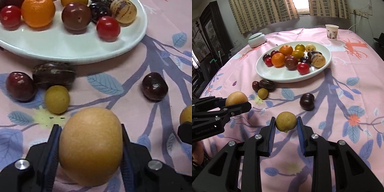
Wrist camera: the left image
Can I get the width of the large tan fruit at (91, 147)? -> Maybe 3.4 cm.
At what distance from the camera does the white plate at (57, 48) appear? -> The depth is 23.5 cm.
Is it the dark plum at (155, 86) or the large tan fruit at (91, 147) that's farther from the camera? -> My answer is the dark plum.
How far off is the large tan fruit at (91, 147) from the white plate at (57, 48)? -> Estimated: 16.7 cm.
